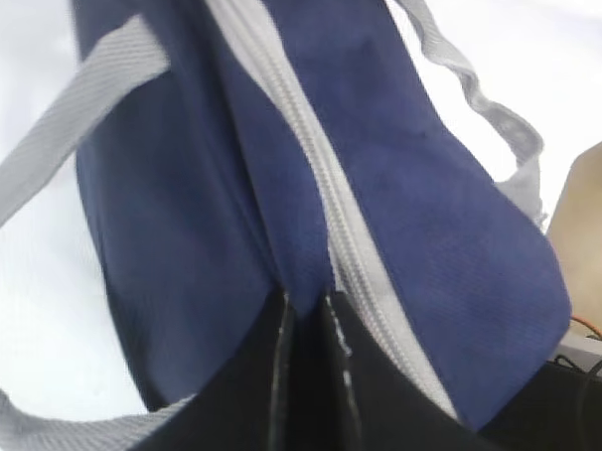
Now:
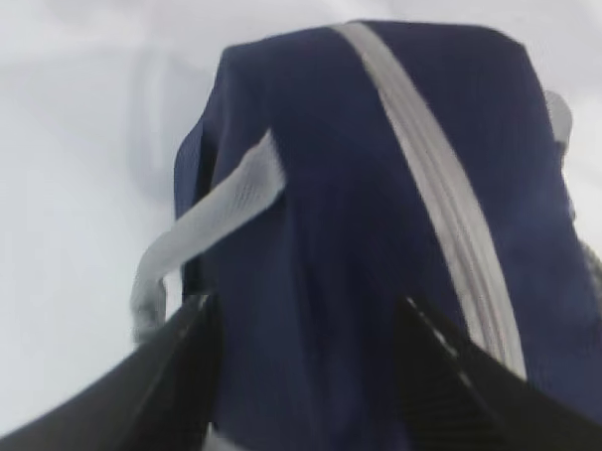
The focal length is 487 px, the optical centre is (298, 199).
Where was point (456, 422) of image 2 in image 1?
on the gripper
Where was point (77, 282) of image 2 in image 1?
[7, 312]
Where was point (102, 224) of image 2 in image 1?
[27, 249]
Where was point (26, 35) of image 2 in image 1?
out of view
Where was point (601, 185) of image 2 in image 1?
[538, 118]
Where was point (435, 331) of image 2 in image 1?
on the gripper
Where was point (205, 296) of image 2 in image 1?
on the gripper
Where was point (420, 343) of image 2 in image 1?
on the gripper
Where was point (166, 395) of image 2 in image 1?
on the gripper
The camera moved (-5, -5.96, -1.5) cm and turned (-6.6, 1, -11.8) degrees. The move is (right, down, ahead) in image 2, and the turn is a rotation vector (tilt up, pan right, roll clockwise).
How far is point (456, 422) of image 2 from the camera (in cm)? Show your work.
Match in image 1: it moves with the camera, so can't triangulate
Estimated depth ≈ 7.7 cm
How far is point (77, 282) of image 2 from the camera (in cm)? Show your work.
Match in image 1: (7, 312)
Lens distortion: small
Without the rotation = (7, 312) rotated by (6.6, -1, 11.8) degrees = (-12, 193)
Shift in x = -12 - 77 = -89 px
Pixels from centre = -12 - 298 = -310 px
Depth = (focal length × move right - pixels from centre × move ahead) / shift = (487 × (-5) - (-310) × (-1.5)) / (-89) = (-2435 - 465) / (-89) = -2900 / (-89) = 32.6 cm
